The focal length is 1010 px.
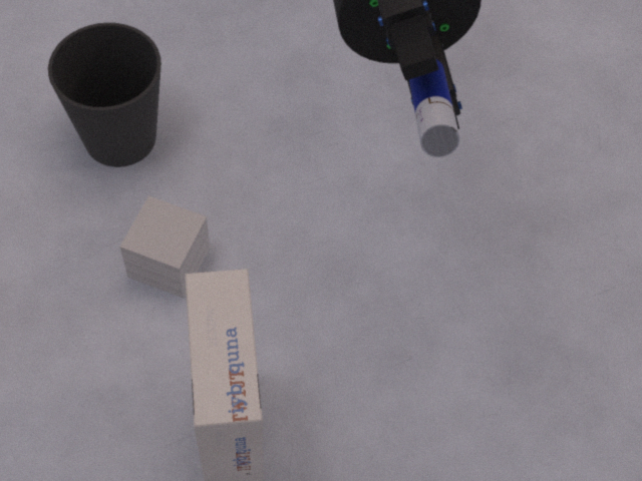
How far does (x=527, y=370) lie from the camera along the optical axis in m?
0.760

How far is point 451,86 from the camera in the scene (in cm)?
52.5

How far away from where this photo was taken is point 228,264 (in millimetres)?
793

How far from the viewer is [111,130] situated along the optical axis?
2.547 ft

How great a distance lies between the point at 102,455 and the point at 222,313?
19.0cm

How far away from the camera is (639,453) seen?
0.732 m

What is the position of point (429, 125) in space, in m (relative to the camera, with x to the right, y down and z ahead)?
(0.050, -0.053, 0.467)

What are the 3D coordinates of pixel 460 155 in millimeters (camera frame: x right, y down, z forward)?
(117, -71, 855)

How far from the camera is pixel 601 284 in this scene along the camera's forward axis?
799 mm

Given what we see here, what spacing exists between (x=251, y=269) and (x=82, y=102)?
20.0cm

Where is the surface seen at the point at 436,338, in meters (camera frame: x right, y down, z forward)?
(0.088, 0.074, 0.770)

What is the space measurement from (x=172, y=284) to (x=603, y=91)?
0.417 meters

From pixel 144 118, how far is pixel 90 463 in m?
0.266

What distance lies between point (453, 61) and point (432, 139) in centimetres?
45.5

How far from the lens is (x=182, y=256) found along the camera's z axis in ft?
2.428

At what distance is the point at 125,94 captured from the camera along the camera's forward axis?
0.846 metres

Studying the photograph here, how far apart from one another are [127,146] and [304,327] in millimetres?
204

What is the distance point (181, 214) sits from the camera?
2.485 ft
